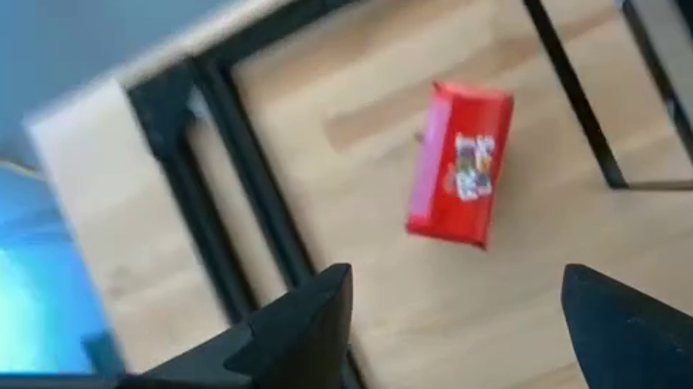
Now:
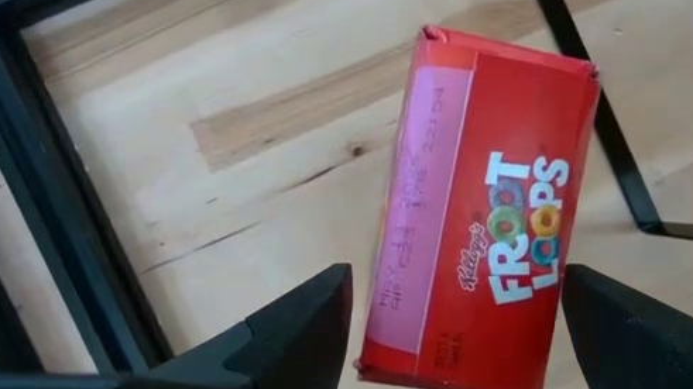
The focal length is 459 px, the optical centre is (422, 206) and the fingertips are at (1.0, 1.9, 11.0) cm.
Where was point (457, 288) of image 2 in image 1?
[444, 192]
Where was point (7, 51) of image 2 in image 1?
[227, 83]
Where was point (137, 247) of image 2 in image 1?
[294, 196]
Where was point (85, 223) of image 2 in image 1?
[267, 182]
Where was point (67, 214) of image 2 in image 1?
[258, 177]
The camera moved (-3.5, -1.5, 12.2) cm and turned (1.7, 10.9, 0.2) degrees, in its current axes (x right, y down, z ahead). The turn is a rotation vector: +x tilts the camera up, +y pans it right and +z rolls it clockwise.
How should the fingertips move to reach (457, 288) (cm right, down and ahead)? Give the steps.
In image 1: (444, 192)
Lens distortion: small
Corrected for the turn = (444, 192) rotated by (-1.7, -10.9, -0.2) degrees = (356, 206)
Shift in x = 356 - 457 = -101 px
Pixels from centre = 356 - 422 = -66 px
Depth = (focal length × move right - pixels from centre × move ahead) / shift = (459 × (-3.5) - (-66) × 12.2) / (-101) = (-1606.5 - (-805.2)) / (-101) = -801.3 / (-101) = 7.9 cm
Right of the camera = (x - centre x) × depth / focal length = (457 - 422) × 7.9 / 459 = 0.6 cm
Down from the camera = (y - centre y) × depth / focal length = (288 - 206) × 7.9 / 459 = 1.4 cm
From the fingertips = (right, down, depth) - fingertips = (0.6, 1.4, 7.9) - (1.0, 1.9, 11.0) = (-0.4, -0.5, -3.1) cm
Would the fingertips close on that exact spot? maybe
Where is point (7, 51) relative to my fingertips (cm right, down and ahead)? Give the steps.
In image 1: (227, 83)
Lens distortion: small
Corrected for the turn = (227, 83) rotated by (-1.7, -10.9, -0.2) degrees = (115, 86)
Shift in x = 115 - 7 = 108 px
Pixels from centre = 115 - 422 = -307 px
Depth = (focal length × move right - pixels from centre × move ahead) / shift = (459 × (-3.5) - (-307) × 12.2) / 108 = (-1606.5 - (-3745.4)) / 108 = 2138.9 / 108 = 19.8 cm
Right of the camera ≈ -18.1 cm
Down from the camera ≈ -6.8 cm
From the fingertips = (right, down, depth) - fingertips = (-18.1, -6.8, 19.8) - (1.0, 1.9, 11.0) = (-19.1, -8.7, 8.8) cm
Would the fingertips close on that exact spot? no
